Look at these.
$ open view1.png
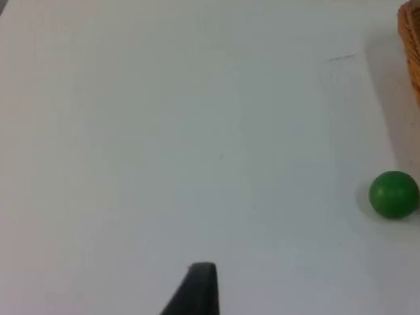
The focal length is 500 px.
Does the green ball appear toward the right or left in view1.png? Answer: right
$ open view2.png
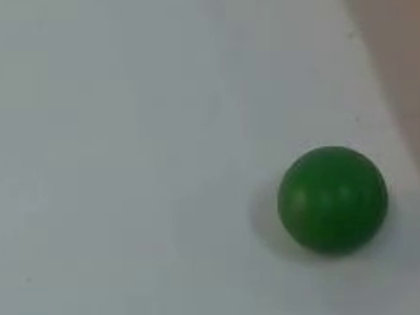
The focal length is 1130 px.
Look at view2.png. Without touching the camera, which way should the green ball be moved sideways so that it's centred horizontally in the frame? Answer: left
